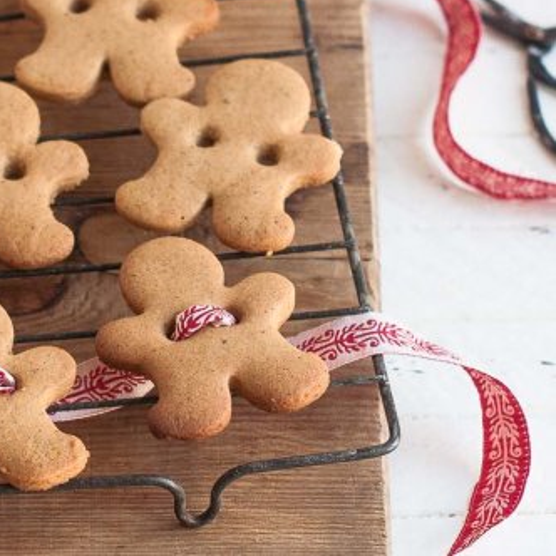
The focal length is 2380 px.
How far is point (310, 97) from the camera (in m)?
0.784
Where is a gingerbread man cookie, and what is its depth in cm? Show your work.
Location: (206, 340)
Edge pixels: (119, 282), (308, 404)
Size in pixels = √((308 - 119)² + (404 - 282)²) = 225 px
True size ≈ 6.7 cm
Distance = focal length × true size / size in pixels = 2380 × 6.7 / 225 = 70.9 cm
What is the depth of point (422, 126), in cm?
82.1
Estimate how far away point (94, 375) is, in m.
0.721
